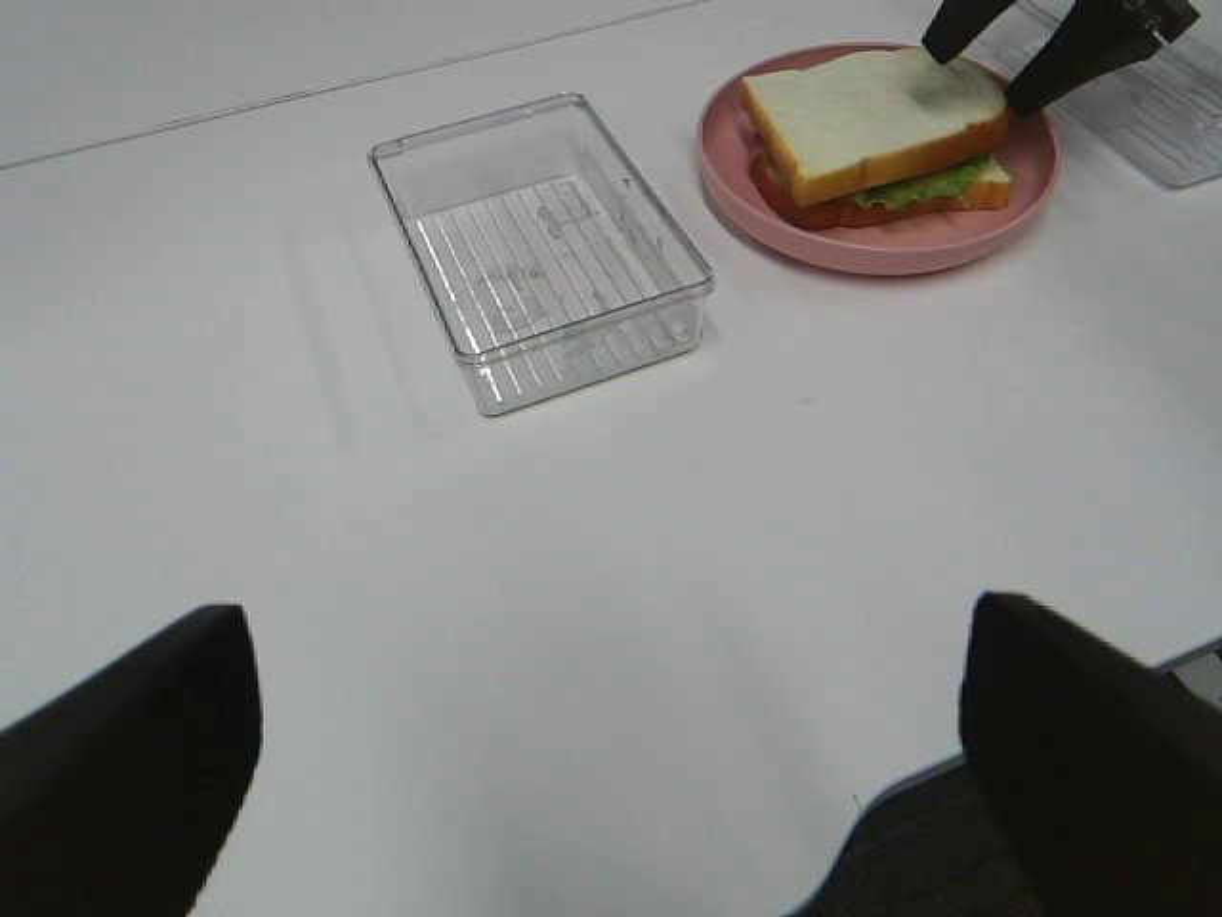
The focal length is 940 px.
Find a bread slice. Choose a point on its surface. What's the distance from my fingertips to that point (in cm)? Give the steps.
Where the fingertips would meet: pixel (607, 664), depth ≈ 12.1 cm
Bread slice: pixel (863, 119), depth ≈ 53.2 cm
Forward = object depth − fingertip depth = 53.2 − 12.1 = 41.1 cm
Right of the fingertips ≈ 14.4 cm
Down from the fingertips ≈ -19.9 cm
Straight-line distance = √(forward² + right² + down²) = √(41.1² + 14.4² + (-19.9)²) = 47.9 cm
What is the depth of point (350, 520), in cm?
43.3
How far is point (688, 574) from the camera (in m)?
0.406
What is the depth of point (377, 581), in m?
0.411
